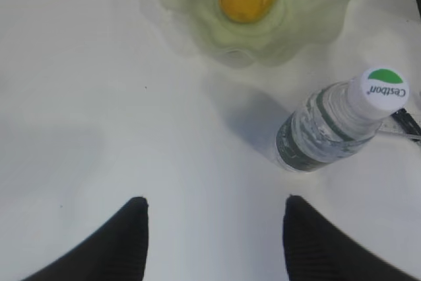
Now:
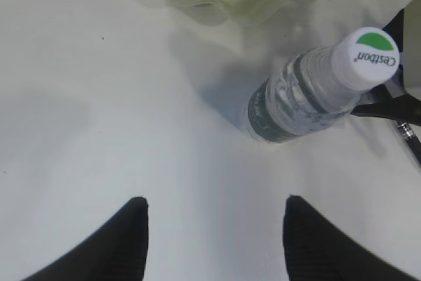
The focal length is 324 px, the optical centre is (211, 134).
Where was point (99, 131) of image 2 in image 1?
[143, 165]
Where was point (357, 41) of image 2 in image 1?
[368, 77]
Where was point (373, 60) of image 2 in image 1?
[384, 92]
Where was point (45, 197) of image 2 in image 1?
[96, 225]
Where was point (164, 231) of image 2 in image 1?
[203, 258]
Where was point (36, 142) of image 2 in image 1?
[89, 176]
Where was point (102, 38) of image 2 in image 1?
[145, 84]
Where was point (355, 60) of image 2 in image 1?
[368, 93]
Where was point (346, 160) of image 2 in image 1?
[375, 187]
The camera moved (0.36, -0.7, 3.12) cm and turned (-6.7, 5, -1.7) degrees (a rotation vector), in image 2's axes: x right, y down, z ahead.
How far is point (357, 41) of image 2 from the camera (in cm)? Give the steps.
Match in image 1: (368, 77)
Lens distortion: small
Without the rotation = (368, 77) rotated by (6.7, -5, 1.7) degrees = (340, 44)
Shift in x = 340 - 357 = -17 px
Pixels from centre = 340 - 211 = 129 px
Depth = (focal length * move right - pixels from centre * move ahead) / shift = (324 * 0.36 - 129 * 3.12) / (-17) = (116.64 - 402.48) / (-17) = -285.84 / (-17) = 16.8 cm
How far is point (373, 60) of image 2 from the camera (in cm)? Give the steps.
Match in image 1: (384, 92)
Lens distortion: small
Without the rotation = (384, 92) rotated by (6.7, -5, 1.7) degrees = (354, 60)
Shift in x = 354 - 373 = -19 px
Pixels from centre = 354 - 211 = 143 px
Depth = (focal length * move right - pixels from centre * move ahead) / shift = (324 * 0.36 - 143 * 3.12) / (-19) = (116.64 - 446.16) / (-19) = -329.52 / (-19) = 17.3 cm
